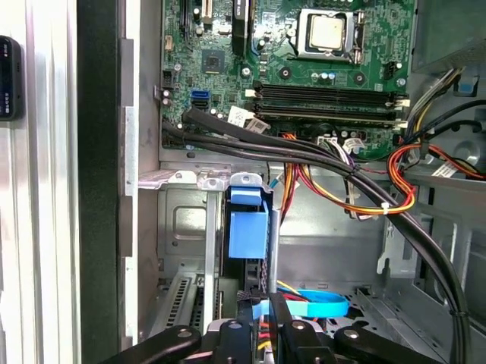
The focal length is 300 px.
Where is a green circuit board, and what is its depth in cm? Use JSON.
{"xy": [190, 51], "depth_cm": 28.5}
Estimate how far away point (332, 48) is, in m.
0.288
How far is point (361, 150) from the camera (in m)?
0.303
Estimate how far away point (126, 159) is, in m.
0.149
